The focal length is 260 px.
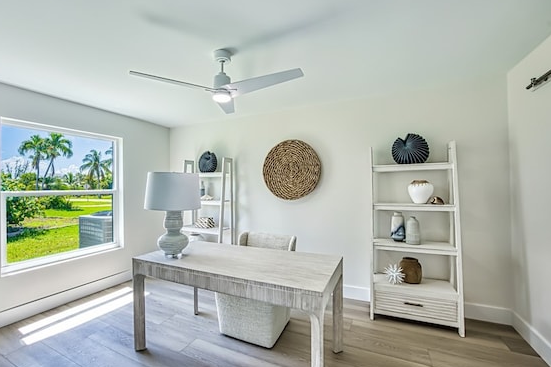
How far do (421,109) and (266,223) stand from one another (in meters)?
2.26

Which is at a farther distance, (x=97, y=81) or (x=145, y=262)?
(x=97, y=81)

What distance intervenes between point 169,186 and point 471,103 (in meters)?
2.95

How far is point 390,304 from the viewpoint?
2612mm

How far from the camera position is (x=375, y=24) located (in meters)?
1.69

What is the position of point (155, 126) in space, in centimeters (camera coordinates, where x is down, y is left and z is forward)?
(-93, 197, 407)

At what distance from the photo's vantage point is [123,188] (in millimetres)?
3522

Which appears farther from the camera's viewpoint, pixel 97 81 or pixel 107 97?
pixel 107 97

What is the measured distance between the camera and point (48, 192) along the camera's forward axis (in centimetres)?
275

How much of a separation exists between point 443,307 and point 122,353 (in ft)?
9.14

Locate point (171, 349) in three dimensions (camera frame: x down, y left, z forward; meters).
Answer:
(1.37, 0.86, 2.07)

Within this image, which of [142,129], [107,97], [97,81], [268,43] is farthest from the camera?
[142,129]

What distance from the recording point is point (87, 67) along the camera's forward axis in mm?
2096

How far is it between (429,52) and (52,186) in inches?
157

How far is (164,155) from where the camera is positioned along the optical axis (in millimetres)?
4231

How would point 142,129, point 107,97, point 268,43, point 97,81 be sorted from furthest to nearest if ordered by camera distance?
1. point 142,129
2. point 107,97
3. point 97,81
4. point 268,43

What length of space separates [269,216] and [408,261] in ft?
5.57

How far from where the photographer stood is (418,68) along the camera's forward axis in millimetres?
2380

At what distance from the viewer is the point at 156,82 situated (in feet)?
8.02

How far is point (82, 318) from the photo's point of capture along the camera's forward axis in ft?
8.14

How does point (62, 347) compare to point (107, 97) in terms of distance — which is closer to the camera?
point (62, 347)

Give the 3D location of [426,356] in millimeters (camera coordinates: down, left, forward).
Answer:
(1346, -1162, 2092)

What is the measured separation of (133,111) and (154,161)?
0.90m
